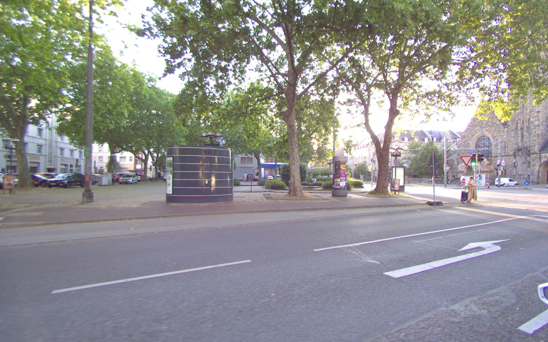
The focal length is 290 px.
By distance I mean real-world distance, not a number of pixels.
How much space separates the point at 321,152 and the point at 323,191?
38008 millimetres

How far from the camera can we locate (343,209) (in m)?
13.5

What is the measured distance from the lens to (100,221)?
9654 millimetres

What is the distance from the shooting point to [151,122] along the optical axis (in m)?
46.2

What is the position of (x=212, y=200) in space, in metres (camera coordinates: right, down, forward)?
(-2.99, 1.38, 13.98)

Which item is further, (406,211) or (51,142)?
(51,142)

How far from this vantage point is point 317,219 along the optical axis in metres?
10.5

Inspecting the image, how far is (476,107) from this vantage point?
22481 mm

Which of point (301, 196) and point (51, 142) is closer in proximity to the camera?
point (301, 196)

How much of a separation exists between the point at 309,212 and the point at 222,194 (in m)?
4.68

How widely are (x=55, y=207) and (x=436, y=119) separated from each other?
27371 millimetres

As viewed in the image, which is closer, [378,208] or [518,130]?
[378,208]

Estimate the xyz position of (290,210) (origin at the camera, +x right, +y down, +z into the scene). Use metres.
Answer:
(0.73, 1.72, 12.81)

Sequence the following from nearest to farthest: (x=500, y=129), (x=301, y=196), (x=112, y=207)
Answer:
(x=112, y=207) < (x=301, y=196) < (x=500, y=129)

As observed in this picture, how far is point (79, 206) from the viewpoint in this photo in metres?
12.3

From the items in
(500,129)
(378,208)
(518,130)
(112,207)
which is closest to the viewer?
(112,207)

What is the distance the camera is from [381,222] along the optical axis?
9.35 m

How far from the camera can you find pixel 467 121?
3008 inches

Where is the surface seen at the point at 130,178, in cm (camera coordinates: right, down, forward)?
(-2092, 101, 4179)

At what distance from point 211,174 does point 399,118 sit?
2441 cm

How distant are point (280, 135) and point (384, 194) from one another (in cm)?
1019

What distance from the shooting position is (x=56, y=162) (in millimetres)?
58783

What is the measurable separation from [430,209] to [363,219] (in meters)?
5.20
